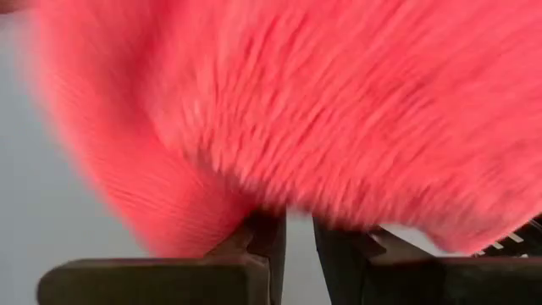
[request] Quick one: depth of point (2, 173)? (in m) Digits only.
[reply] 0.243
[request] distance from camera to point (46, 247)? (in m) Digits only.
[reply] 0.224
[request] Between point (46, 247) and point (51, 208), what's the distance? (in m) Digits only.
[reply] 0.036
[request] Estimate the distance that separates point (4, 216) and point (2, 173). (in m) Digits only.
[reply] 0.044
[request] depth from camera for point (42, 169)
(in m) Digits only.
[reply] 0.259
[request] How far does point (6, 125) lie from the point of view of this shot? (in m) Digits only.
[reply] 0.269
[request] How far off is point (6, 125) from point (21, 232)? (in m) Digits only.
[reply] 0.118
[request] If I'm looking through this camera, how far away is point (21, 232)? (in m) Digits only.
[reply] 0.223
